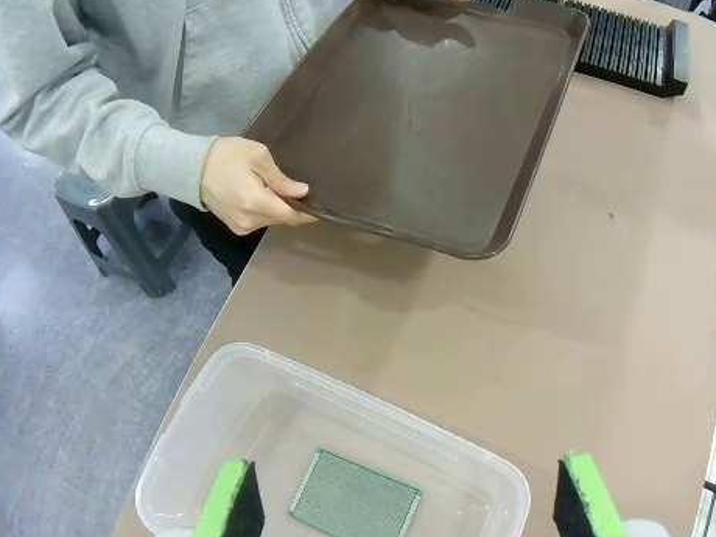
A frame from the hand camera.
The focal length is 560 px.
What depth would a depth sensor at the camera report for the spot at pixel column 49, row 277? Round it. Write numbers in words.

One hundred seventy-five centimetres

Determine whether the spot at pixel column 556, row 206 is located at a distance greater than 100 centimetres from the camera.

No

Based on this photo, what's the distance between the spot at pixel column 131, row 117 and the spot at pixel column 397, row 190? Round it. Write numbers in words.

Twenty-eight centimetres

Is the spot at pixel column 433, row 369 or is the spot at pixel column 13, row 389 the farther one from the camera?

The spot at pixel column 13, row 389

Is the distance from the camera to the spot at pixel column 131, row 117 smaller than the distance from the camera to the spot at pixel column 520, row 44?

Yes

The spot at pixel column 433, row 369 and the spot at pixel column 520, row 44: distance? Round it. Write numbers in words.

Forty centimetres

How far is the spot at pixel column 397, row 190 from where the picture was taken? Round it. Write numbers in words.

Fifty-five centimetres

